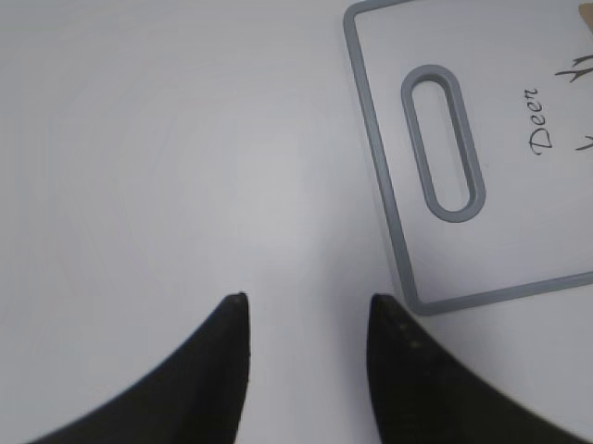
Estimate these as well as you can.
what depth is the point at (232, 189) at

333 millimetres.

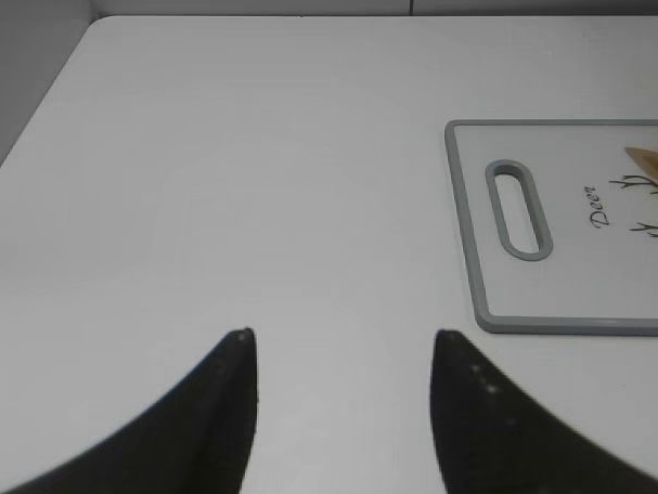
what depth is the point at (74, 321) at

394 millimetres.

